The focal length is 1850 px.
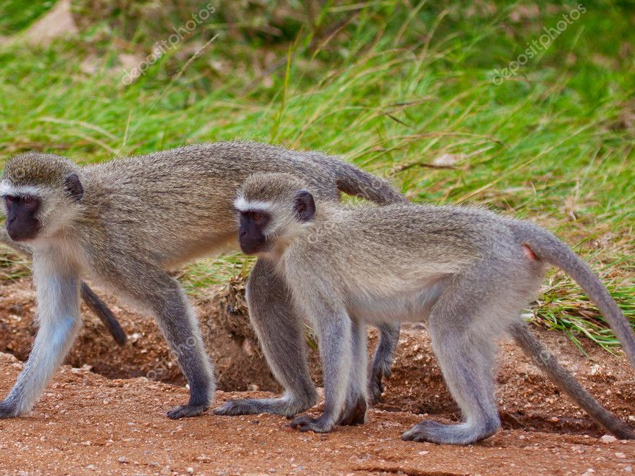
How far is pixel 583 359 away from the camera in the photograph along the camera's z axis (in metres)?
10.1

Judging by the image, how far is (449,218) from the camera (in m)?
8.46

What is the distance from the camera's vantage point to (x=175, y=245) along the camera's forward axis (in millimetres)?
9257

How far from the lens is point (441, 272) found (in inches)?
319

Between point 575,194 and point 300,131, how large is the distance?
2032 mm

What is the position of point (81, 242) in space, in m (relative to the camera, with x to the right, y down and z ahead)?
(-1.15, 0.02, 8.98)

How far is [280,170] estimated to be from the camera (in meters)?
9.54

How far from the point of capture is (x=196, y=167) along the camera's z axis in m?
9.52

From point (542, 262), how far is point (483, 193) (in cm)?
466

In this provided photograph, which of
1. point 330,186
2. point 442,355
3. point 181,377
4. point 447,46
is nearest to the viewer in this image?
point 442,355

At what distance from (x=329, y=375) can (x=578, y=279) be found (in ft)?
3.96

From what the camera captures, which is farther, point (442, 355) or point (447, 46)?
point (447, 46)

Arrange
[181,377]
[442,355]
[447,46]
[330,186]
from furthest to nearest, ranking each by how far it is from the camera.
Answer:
[447,46], [181,377], [330,186], [442,355]

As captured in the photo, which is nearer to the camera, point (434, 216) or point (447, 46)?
point (434, 216)

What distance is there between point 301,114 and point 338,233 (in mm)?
5522

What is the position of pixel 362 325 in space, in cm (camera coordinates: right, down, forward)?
(22, 42, 891)

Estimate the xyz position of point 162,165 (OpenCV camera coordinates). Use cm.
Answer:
(-80, -38, 958)

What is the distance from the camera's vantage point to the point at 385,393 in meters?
10.6

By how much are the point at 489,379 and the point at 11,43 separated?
10356 mm

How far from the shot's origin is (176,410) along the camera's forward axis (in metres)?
9.01

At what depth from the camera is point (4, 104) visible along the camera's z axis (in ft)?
47.6

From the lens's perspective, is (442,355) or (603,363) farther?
(603,363)

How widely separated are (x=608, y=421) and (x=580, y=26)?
1109 cm
